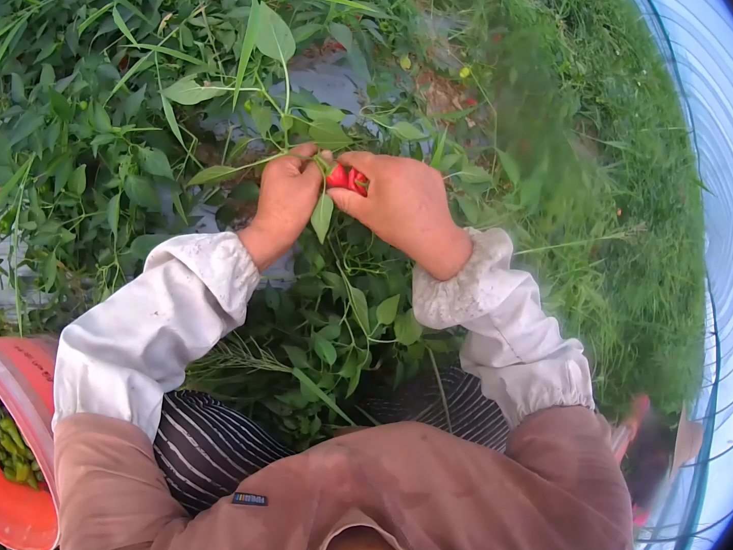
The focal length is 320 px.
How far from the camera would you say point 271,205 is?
0.300 meters

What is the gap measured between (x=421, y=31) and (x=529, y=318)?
792 millimetres

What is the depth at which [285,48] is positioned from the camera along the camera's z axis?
22.8 cm

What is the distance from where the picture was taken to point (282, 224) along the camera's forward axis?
0.975 ft

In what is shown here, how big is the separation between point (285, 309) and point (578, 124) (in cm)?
133.9

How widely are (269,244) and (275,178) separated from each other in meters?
0.069

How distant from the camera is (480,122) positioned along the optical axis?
77.5 cm

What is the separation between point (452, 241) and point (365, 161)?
109 mm

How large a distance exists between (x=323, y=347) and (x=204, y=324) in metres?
0.149

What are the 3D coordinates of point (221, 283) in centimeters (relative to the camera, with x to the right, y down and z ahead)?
(-12.6, 0.8, 25.5)

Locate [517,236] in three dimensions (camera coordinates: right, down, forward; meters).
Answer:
(0.319, -0.077, 0.602)

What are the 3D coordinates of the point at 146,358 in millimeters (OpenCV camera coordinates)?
(-175, 70, 202)

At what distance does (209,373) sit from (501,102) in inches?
35.92

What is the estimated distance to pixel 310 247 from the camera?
388mm

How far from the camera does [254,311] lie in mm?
491

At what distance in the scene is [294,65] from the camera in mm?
538

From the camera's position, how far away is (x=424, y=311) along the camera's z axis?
0.973 feet

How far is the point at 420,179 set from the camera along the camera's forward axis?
0.277 meters
